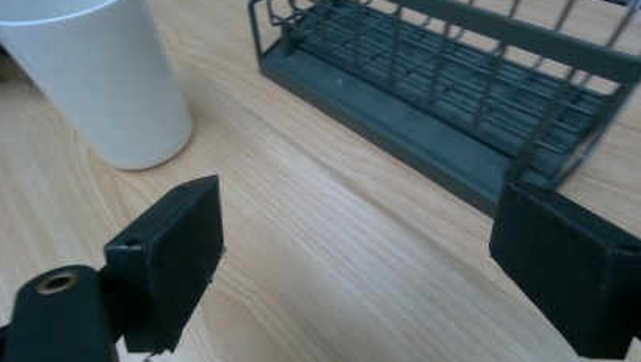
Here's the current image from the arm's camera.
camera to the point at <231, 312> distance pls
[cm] 16.6 cm.
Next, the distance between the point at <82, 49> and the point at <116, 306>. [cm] 14.7 cm.
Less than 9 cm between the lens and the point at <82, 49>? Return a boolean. False
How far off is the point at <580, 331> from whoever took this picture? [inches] 2.6 in.
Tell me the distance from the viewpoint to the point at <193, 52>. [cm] 32.1 cm.
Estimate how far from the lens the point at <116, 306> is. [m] 0.062 m.
